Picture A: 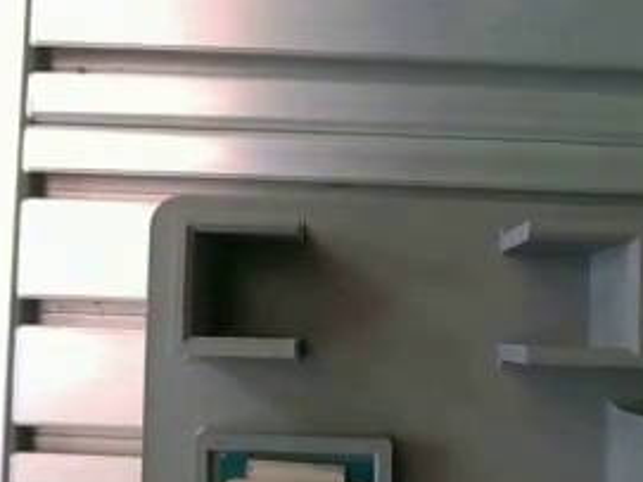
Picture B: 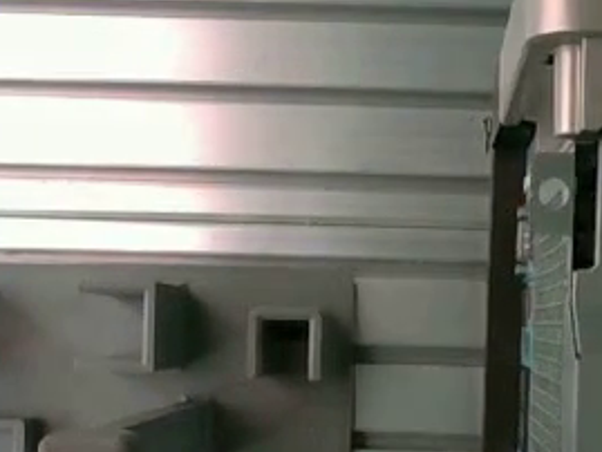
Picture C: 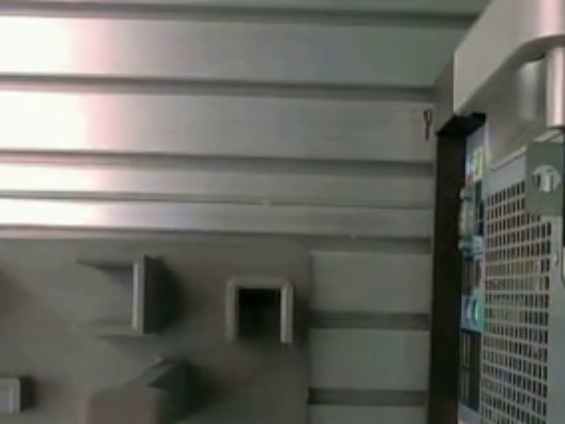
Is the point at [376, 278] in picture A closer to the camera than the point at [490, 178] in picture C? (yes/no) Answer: yes
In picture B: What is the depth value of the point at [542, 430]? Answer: 29.6 centimeters
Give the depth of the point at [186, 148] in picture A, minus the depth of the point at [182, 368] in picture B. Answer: -11.1 centimeters
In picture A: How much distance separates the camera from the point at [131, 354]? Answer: 29.4 centimeters
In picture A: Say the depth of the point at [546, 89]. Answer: 30.1 centimeters
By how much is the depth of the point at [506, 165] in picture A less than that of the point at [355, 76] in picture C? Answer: 12.6 centimeters
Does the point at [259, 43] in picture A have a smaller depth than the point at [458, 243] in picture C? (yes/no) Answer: yes
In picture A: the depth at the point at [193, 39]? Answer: 30.2 centimeters
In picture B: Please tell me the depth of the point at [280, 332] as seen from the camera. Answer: 39.2 centimeters
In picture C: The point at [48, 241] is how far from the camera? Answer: 40.7 centimeters
